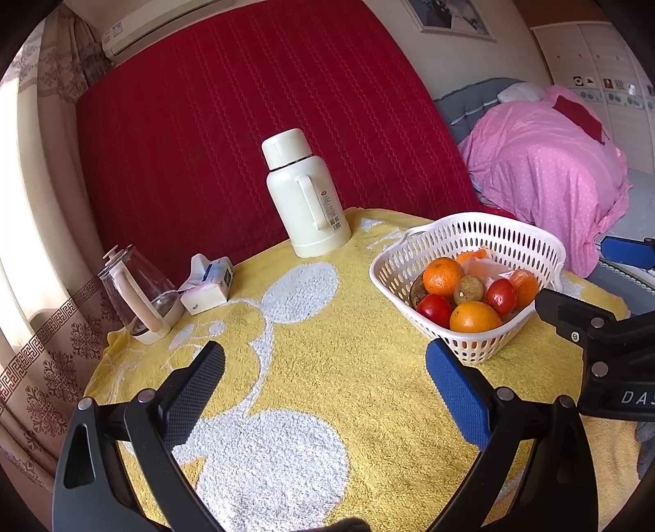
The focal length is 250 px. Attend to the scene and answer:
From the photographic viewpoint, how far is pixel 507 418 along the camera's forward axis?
50 millimetres

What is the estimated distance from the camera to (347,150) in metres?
0.96

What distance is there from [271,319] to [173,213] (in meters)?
0.82

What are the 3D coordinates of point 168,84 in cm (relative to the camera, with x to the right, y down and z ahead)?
(-72.2, -85.2, 75.1)

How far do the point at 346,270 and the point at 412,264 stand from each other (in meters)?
0.14

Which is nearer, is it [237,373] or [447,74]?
[237,373]

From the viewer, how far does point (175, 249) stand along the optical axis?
2.987ft

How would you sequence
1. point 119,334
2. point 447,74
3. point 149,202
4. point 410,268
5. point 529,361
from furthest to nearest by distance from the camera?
point 447,74 → point 149,202 → point 119,334 → point 410,268 → point 529,361

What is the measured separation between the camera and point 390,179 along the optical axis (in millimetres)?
1001

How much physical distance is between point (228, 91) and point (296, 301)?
1010 mm

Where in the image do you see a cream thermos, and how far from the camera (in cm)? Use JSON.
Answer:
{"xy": [304, 196], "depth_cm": 40.4}

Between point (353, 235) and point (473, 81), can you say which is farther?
point (473, 81)

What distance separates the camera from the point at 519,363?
0.503 ft

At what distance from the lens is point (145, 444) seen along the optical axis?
0.04 m

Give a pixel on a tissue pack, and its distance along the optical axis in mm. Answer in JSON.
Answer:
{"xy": [207, 282], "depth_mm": 439}

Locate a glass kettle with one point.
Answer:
(138, 295)

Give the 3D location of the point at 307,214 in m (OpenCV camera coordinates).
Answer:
(-0.031, -0.099, 0.446)

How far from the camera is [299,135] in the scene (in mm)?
415

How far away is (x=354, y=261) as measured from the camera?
0.40m

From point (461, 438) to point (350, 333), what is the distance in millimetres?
168
